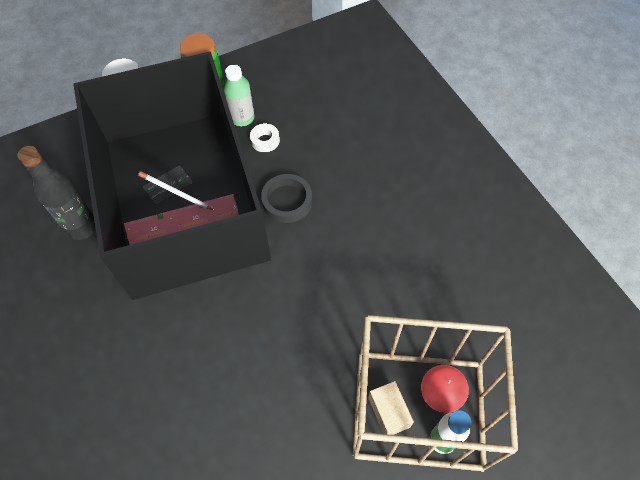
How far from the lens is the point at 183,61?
1103 mm

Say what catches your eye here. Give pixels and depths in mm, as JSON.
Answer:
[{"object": "box", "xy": [390, 409], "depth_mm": 906}, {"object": "bottle", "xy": [238, 96], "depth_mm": 1162}]

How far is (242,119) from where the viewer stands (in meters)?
1.222

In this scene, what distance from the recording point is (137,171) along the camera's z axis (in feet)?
3.882

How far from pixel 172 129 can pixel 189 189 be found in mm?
162

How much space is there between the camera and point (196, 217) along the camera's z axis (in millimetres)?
1035

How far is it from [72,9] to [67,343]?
2273 millimetres

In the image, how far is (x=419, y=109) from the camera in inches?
49.49

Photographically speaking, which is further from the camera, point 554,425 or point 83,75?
point 83,75

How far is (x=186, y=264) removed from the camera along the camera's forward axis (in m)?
1.001

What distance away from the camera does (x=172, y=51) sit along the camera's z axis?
2.609 meters

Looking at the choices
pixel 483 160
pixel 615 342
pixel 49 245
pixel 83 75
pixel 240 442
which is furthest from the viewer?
pixel 83 75

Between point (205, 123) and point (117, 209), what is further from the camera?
point (205, 123)

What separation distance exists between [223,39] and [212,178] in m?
1.681

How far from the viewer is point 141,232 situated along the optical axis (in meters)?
1.021

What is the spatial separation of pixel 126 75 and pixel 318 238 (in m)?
0.471

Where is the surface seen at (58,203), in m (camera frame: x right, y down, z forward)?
(-0.450, -0.063, 1.003)

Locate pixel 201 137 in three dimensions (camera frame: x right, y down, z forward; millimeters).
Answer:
(-249, -215, 1224)
